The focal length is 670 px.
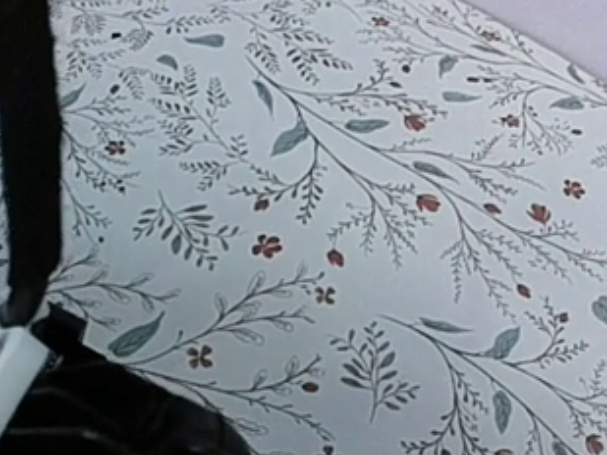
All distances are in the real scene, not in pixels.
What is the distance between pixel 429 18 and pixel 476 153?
16.6 cm

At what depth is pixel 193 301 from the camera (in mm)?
353

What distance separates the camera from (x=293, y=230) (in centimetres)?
39.0

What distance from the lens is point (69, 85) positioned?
469mm

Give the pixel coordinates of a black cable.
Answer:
[18, 89]

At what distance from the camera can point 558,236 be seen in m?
0.40

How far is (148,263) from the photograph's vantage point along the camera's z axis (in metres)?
0.37

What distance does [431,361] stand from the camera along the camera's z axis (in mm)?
340

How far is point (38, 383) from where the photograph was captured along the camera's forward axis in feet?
0.24

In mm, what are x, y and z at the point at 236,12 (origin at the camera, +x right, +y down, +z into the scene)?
(-51, -179, 538)

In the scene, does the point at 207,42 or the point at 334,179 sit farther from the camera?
the point at 207,42

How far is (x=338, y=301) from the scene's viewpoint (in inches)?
14.17

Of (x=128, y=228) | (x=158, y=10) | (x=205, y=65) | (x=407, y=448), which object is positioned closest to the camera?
(x=407, y=448)

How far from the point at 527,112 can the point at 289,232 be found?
0.21 m

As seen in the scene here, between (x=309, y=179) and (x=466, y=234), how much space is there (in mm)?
102

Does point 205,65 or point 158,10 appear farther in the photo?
point 158,10

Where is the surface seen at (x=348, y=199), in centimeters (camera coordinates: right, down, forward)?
(2.7, -1.7, 40.8)

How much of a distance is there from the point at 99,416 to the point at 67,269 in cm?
31.5
